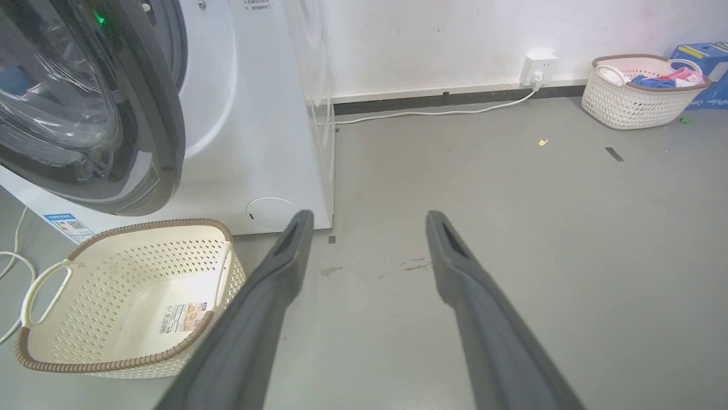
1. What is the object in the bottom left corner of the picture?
An empty cream-coloured basket
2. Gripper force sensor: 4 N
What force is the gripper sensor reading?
4 N
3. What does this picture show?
A white washing machine with its door open stands on a grey floor, with an empty basket in front of it and another basket holding colourful items by the far wall.
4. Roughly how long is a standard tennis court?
A standard tennis court is about 24 metres long.
5. Compute the norm of the vector from the point at [294, 106] to the point at [129, 348]. (Unit: cm)
approx. 52.8 cm
6. How far is it from the point at [65, 208] over to the washing machine near [256, 114], in cm?
approx. 48.0 cm
7. From where this photo was taken, how far away is the washing machine near [256, 114], in cm?
approx. 41.1 cm
8. camera to the point at [201, 280] distance pls
(Unit: cm)
approx. 58.0 cm
